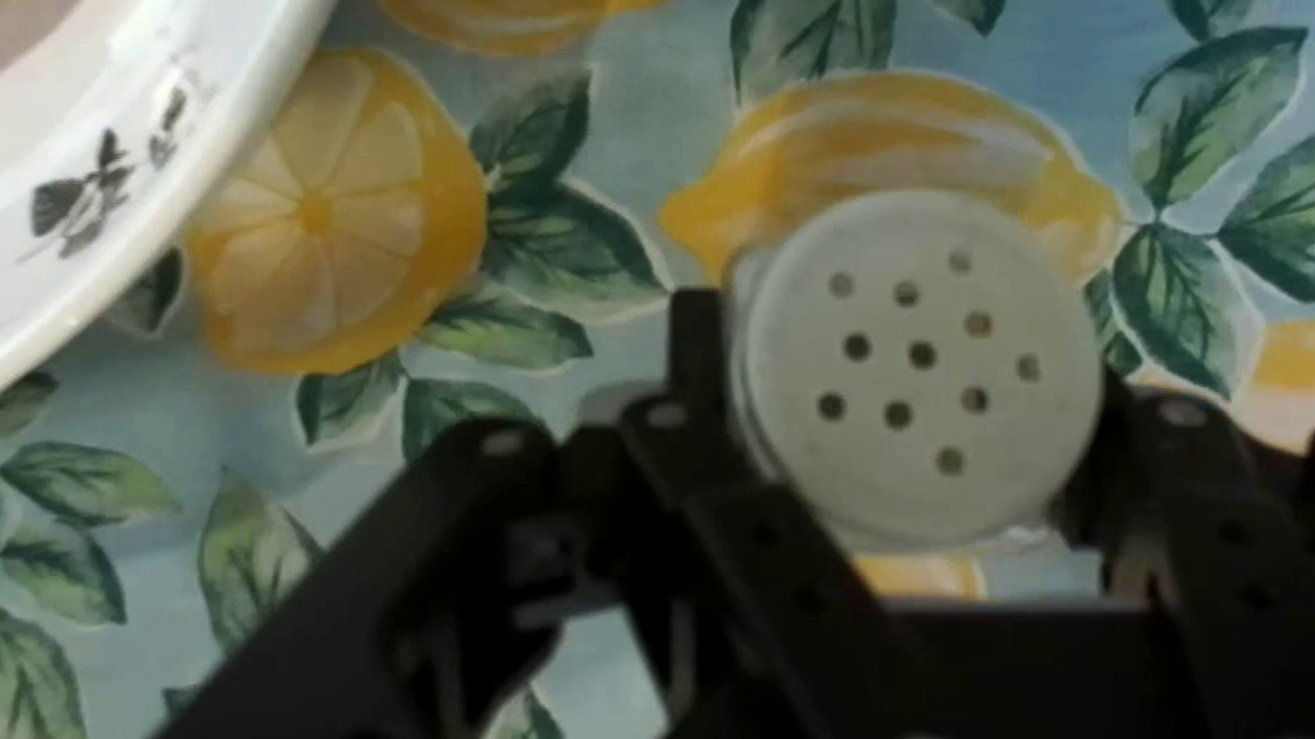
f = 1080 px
Which edge of the photo, right or left, is the shaker farther from? -> Left
If the image centre were the origin and the x-axis pointed right, would the shaker's x value be negative or positive? -> Positive
If something struck the floral bowl at (235,50) on its right as seen in the photo, would the floral bowl at (235,50) move toward the middle or the edge of the frame? -> The edge
